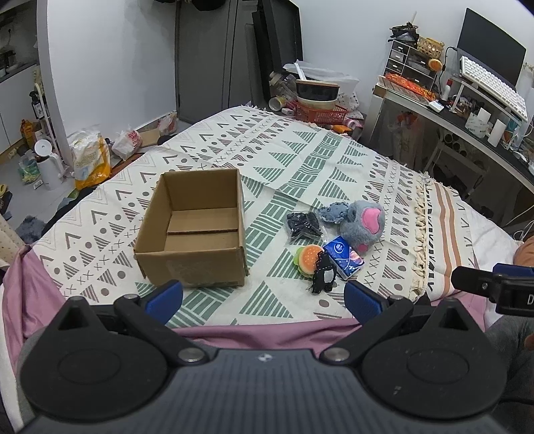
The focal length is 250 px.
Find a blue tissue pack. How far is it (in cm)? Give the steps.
Position in the image: (344, 256)
Edges: (327, 242), (356, 272)
Apparent size = sqrt((356 - 327)^2 + (272 - 242)^2) = 42 px
True size ≈ 7.5 cm
Distance = focal length * true size / apparent size = 250 * 7.5 / 42 = 44.6 cm
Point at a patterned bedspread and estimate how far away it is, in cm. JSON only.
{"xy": [300, 150], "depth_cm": 69.8}
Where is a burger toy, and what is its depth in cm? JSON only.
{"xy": [308, 258], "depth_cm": 40.1}
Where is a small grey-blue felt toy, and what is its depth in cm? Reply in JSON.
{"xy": [333, 211], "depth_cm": 47.9}
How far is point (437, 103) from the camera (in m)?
0.615
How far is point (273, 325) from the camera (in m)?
0.336
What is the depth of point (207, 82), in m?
1.458
